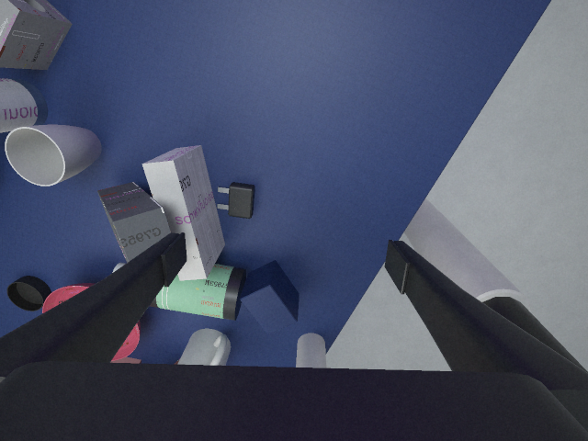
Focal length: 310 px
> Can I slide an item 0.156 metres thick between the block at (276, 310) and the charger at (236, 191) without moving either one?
no
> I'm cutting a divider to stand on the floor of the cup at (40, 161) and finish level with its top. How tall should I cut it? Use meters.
0.069 metres
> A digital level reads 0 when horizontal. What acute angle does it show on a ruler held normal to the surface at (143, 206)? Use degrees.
0°
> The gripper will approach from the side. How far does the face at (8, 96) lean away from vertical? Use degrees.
0°
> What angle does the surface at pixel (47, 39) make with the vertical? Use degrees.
0°
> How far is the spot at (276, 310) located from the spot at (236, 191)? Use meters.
0.156 metres
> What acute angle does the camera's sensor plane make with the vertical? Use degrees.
66°
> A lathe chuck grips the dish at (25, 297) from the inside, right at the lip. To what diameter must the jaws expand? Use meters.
0.051 metres
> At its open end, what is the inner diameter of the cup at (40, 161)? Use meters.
0.056 metres
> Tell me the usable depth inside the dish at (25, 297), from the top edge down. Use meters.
0.014 metres
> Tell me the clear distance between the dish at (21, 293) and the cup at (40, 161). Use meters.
0.210 metres
